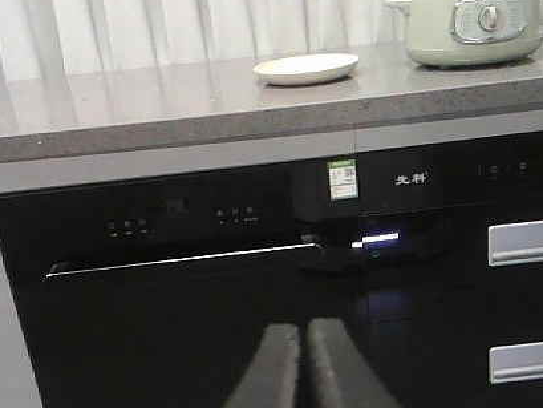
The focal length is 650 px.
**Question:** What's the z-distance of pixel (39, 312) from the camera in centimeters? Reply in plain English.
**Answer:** Measured from the camera, pixel (39, 312) is 113.0 cm away.

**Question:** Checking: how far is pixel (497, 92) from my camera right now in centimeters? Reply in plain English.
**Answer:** The range from the camera to pixel (497, 92) is 100.1 cm.

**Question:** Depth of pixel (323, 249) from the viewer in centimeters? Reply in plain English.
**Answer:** The distance from the camera to pixel (323, 249) is 110.5 cm.

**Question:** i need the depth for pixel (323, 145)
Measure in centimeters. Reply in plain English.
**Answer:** The distance between the lens and pixel (323, 145) is 104.0 cm.

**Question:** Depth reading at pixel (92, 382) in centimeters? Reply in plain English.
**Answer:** Pixel (92, 382) appears at a camera distance of 118.4 cm.

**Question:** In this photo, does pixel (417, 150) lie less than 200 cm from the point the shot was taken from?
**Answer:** yes

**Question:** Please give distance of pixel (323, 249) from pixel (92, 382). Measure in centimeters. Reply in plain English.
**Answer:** The distance from pixel (323, 249) to pixel (92, 382) is 47.4 cm.

